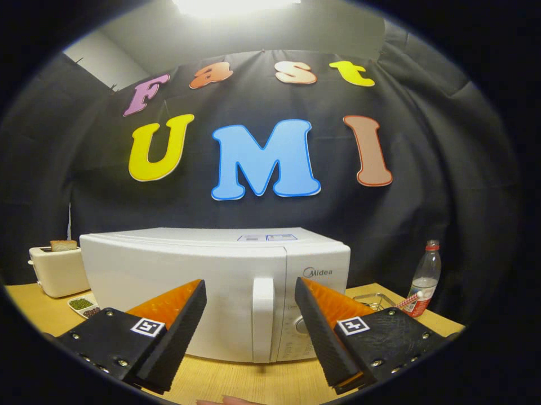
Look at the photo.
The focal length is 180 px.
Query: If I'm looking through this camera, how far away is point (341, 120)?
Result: 542 millimetres
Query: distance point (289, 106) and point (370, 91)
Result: 403 millimetres
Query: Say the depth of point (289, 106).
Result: 566 millimetres
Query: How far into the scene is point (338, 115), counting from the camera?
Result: 547 millimetres
